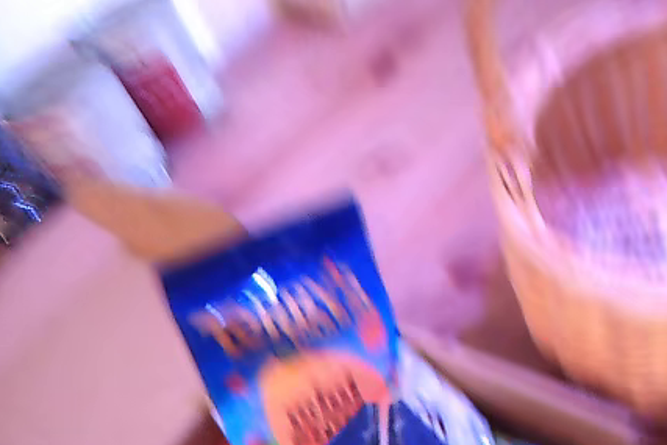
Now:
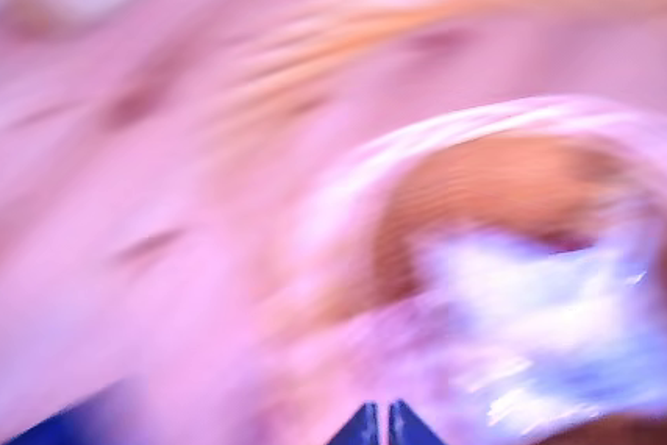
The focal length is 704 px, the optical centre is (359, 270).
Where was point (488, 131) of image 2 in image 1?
[643, 16]
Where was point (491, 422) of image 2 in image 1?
[650, 265]
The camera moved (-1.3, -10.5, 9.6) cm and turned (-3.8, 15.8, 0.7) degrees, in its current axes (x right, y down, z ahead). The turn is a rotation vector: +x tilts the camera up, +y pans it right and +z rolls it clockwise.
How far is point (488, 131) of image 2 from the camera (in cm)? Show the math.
In image 1: (643, 16)
Lens distortion: small
Without the rotation = (643, 16) rotated by (3.8, -15.8, -0.7) degrees = (436, -21)
Parallax in y = -21 − 131 = -152 px
Pixels from centre = -21 − 270 = -291 px
Depth = (focal length × move down − pixels from centre × move ahead) ÷ parallax = (704 × (-10.5) − (-291) × 9.6) ÷ (-152) = (-7392 − (-2793.6)) ÷ (-152) = -4598.4 ÷ (-152) = 30.3 cm
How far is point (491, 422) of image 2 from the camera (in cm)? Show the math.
In image 1: (650, 265)
Lens distortion: small
Without the rotation = (650, 265) rotated by (3.8, -15.8, -0.7) degrees = (441, 218)
Parallax in y = 218 − 422 = -204 px
Pixels from centre = 218 − 270 = -52 px
Depth = (focal length × move down − pixels from centre × move ahead) ÷ parallax = (704 × (-10.5) − (-52) × 9.6) ÷ (-204) = (-7392 − (-499.2)) ÷ (-204) = -6892.8 ÷ (-204) = 33.8 cm
